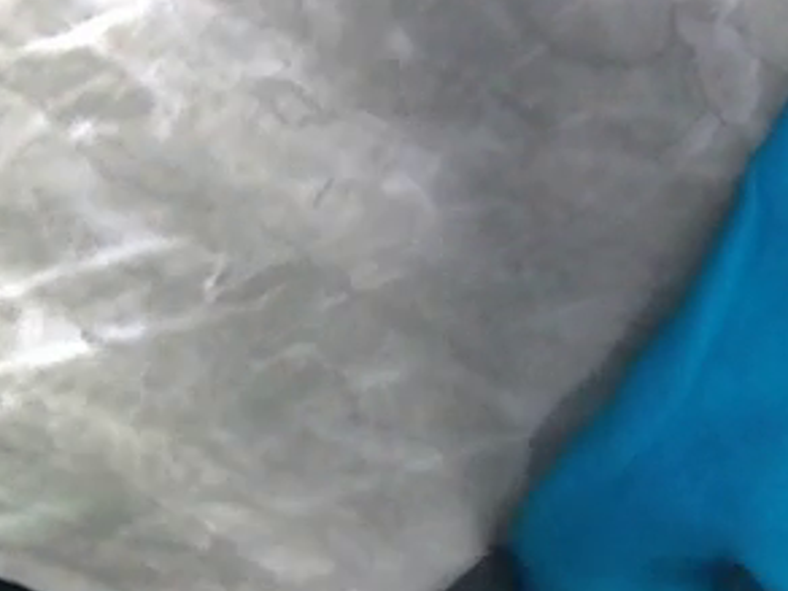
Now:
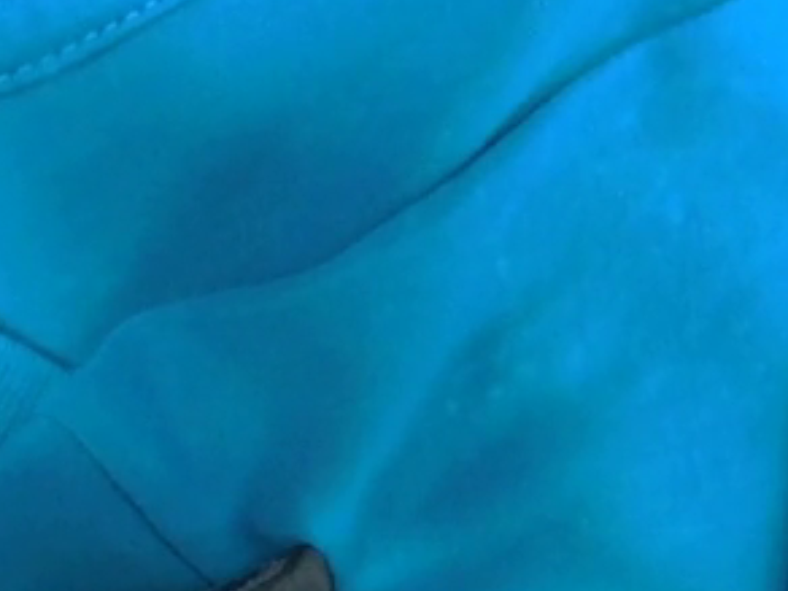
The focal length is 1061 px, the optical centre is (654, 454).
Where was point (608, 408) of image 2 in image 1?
out of view
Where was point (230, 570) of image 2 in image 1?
on the gripper
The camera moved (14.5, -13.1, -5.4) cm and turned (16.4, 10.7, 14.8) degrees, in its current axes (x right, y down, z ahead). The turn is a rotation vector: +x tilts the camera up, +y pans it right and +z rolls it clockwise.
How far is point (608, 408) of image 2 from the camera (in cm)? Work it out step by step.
In image 1: out of view, so can't triangulate
Depth ~ 15.3 cm
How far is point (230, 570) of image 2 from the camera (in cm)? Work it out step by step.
In image 1: it moves with the camera, so can't triangulate
Depth ~ 14.3 cm
